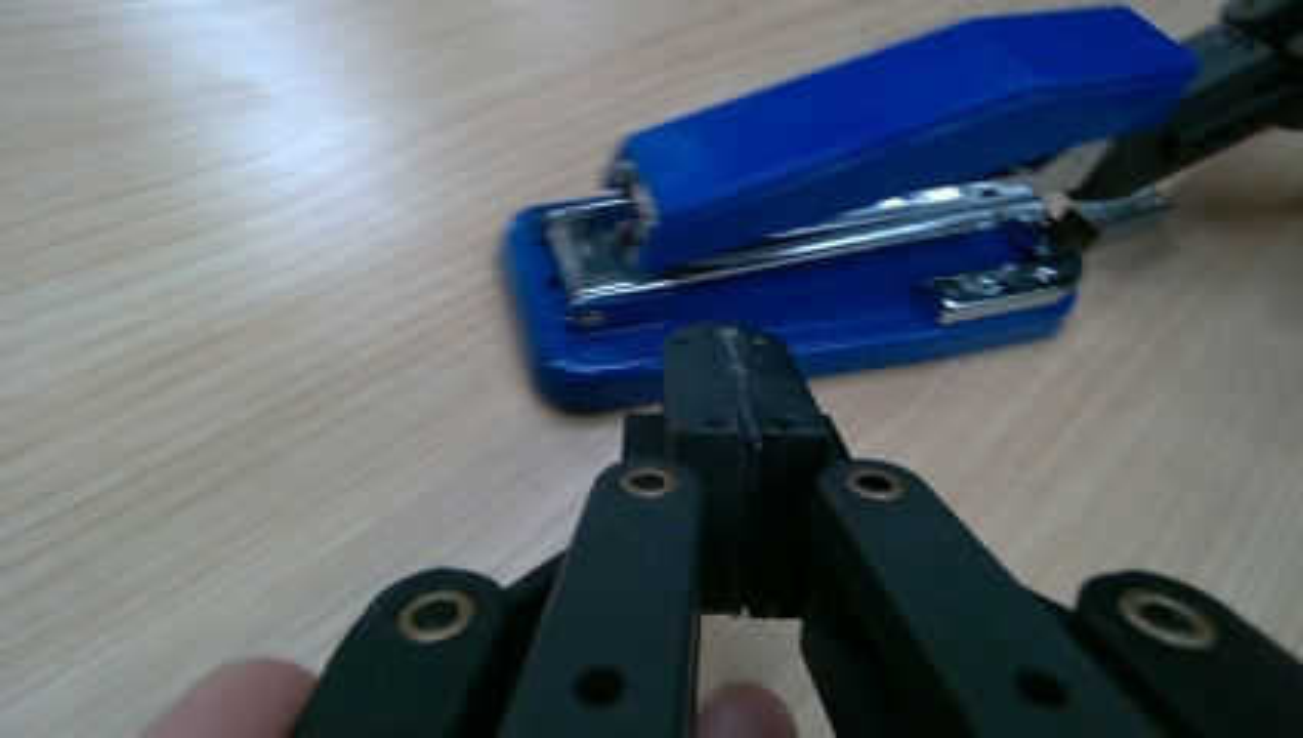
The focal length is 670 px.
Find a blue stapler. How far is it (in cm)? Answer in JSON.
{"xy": [825, 213], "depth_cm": 12.3}
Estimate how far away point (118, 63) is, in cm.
16.9
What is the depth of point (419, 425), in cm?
12.2
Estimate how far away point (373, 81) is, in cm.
18.1
